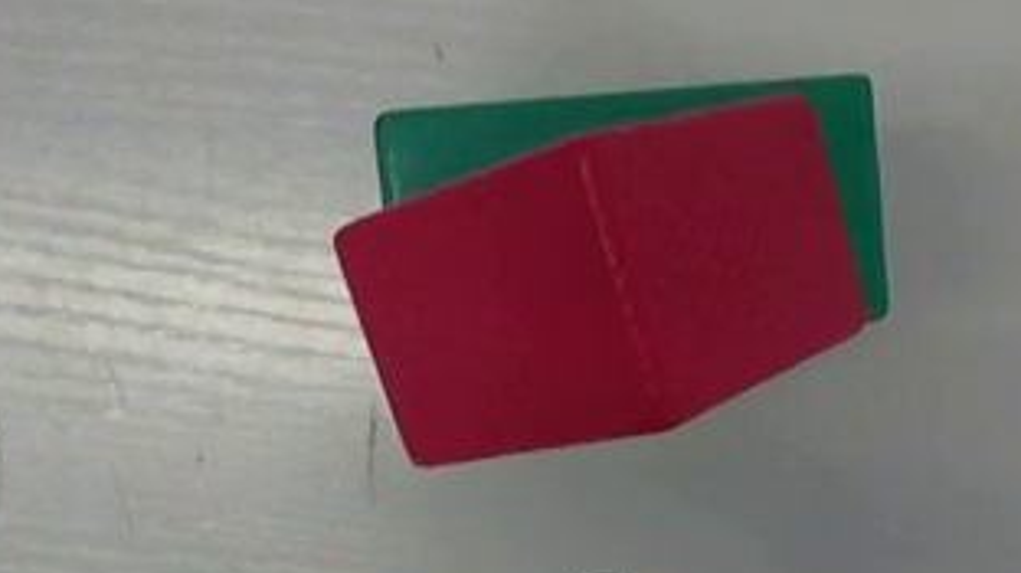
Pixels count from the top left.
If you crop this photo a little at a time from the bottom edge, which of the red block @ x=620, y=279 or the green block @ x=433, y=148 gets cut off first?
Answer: the red block
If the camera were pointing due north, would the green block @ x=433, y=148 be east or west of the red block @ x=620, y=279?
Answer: west
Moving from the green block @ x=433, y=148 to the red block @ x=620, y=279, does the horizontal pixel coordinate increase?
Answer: yes
